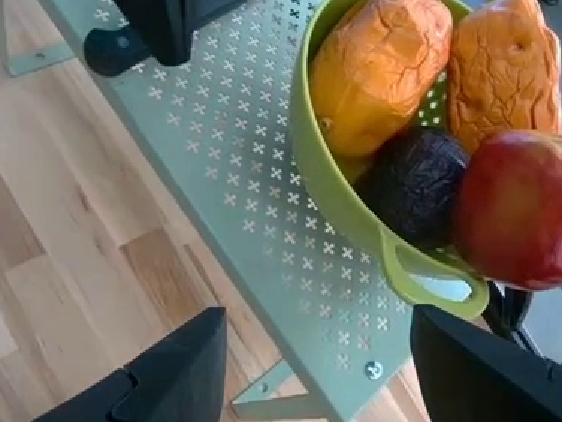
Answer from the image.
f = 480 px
| end-effector offset to the red apple (mm; count right and down and forward as positive) | (+79, -7, +63) |
